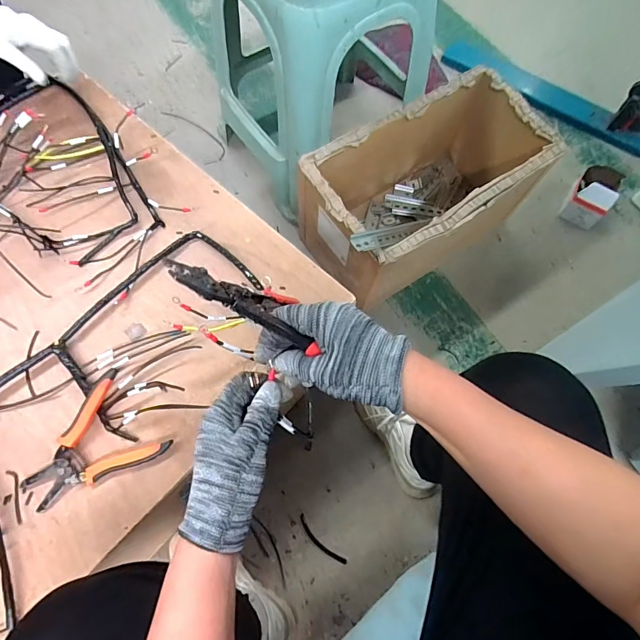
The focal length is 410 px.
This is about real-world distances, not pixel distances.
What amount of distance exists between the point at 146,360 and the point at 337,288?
0.889 feet

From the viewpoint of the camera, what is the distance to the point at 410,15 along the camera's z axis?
696mm

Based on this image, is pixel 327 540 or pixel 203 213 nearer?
pixel 203 213

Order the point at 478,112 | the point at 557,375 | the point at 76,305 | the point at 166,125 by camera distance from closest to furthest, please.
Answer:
the point at 557,375
the point at 76,305
the point at 478,112
the point at 166,125

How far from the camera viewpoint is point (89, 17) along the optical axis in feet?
3.75

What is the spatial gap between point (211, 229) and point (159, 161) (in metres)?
0.15

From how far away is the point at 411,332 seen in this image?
886 mm

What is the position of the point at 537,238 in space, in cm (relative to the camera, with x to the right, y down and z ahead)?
(51.6, -19.3, 98.0)

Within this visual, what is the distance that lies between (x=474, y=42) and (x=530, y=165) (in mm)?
649

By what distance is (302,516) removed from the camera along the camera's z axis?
74.8 cm

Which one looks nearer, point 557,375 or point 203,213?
point 557,375

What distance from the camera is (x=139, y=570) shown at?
355 mm

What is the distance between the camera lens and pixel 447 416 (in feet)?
0.99

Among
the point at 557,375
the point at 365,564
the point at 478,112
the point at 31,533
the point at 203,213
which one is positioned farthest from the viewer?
the point at 478,112

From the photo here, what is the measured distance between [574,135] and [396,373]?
1.09m

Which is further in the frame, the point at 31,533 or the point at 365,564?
the point at 365,564

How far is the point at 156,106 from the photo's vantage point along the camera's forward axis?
1065mm

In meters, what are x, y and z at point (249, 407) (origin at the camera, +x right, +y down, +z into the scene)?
(-0.059, 0.073, 0.344)

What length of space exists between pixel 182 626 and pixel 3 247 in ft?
1.77

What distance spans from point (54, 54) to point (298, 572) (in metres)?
0.91

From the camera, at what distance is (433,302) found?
915 millimetres

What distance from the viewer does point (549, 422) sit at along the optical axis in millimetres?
413

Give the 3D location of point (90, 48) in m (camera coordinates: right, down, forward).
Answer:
(-0.628, -0.743, 1.130)
